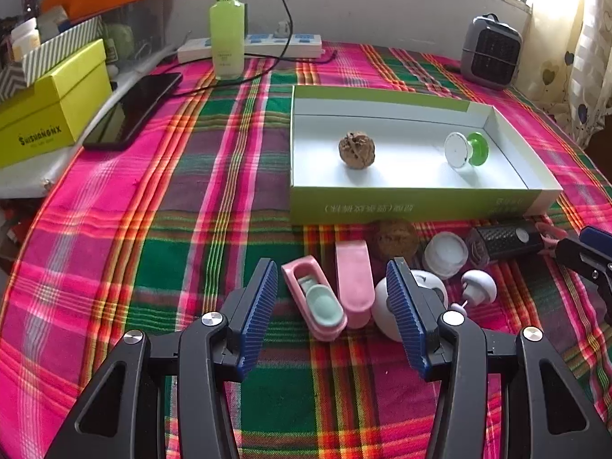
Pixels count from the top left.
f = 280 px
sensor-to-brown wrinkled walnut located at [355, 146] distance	214 mm
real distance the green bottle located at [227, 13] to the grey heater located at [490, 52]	445 mm
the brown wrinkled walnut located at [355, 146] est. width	28 mm
